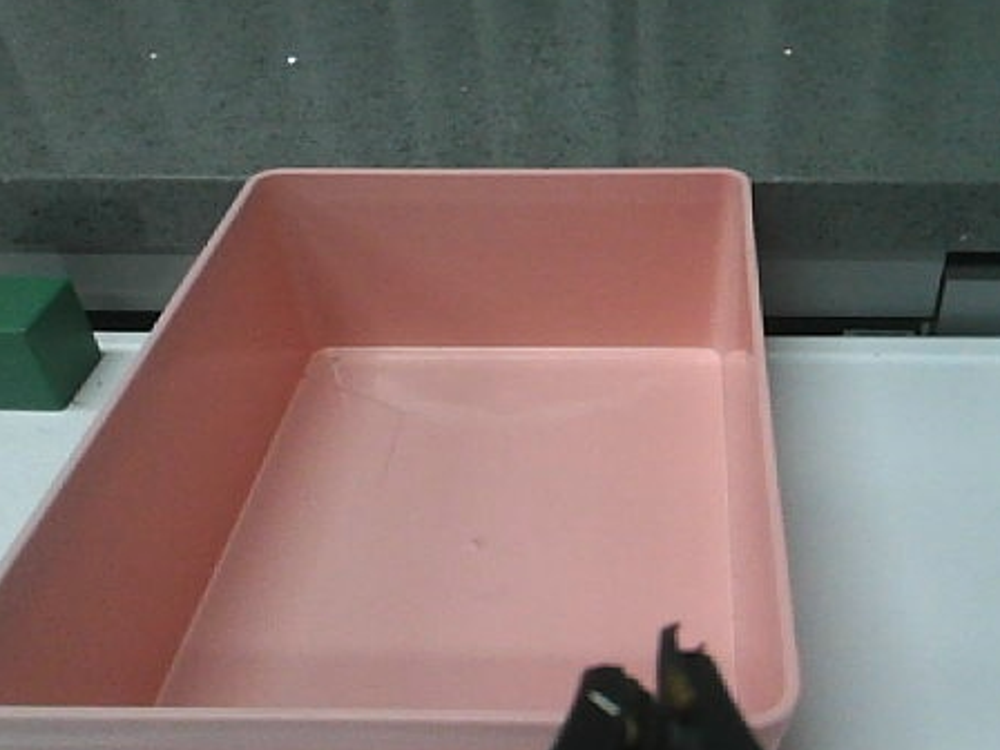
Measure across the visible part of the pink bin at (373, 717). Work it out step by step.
Physical size: about 23.6 cm
Edge pixels: (27, 527), (782, 527)
Size in pixels = 782 - 27 = 755 px
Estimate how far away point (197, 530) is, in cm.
45.0
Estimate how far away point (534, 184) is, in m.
0.52
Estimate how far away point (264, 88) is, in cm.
62.5
